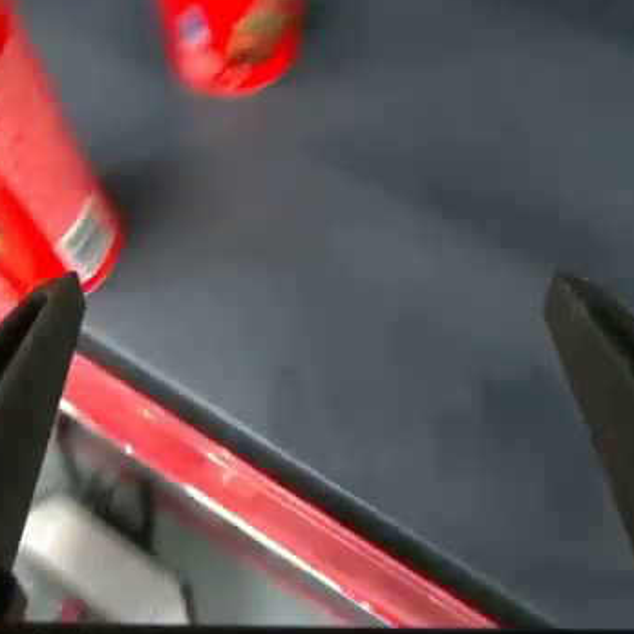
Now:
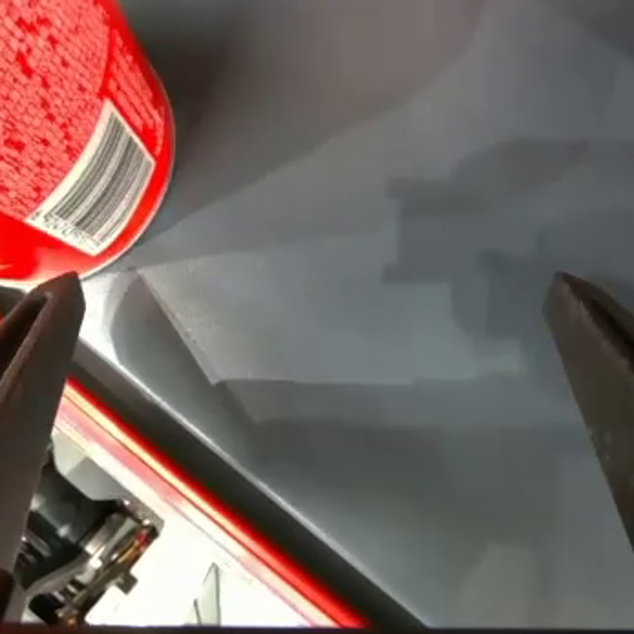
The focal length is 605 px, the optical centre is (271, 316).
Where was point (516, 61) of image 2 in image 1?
[279, 154]
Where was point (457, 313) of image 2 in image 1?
[258, 270]
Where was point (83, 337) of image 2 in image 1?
hidden
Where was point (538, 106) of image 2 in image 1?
[292, 172]
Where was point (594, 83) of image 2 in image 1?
[319, 160]
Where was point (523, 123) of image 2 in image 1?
[285, 180]
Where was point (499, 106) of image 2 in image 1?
[272, 174]
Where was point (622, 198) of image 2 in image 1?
[338, 209]
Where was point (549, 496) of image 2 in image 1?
[315, 355]
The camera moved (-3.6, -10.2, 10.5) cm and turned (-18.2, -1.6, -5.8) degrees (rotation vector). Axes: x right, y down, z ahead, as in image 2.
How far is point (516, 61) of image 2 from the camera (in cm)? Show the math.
In image 1: (279, 154)
Lens distortion: small
Corrected for the turn = (279, 154) rotated by (18.2, 1.6, 5.8) degrees = (328, -77)
Shift in x = 328 - 516 = -188 px
Pixels from centre = 328 - 271 = 57 px
Depth = (focal length * move right - pixels from centre * move ahead) / shift = (605 * (-3.6) - 57 * 10.5) / (-188) = (-2178 - 598.5) / (-188) = -2776.5 / (-188) = 14.8 cm
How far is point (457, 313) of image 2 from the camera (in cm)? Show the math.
In image 1: (258, 270)
Lens distortion: small
Corrected for the turn = (258, 270) rotated by (18.2, 1.6, 5.8) degrees = (290, 65)
Shift in y = 65 - 313 = -248 px
Pixels from centre = 65 - 316 = -251 px
Depth = (focal length * move down - pixels from centre * move ahead) / shift = (605 * (-10.2) - (-251) * 10.5) / (-248) = (-6171 - (-2635.5)) / (-248) = -3535.5 / (-248) = 14.3 cm
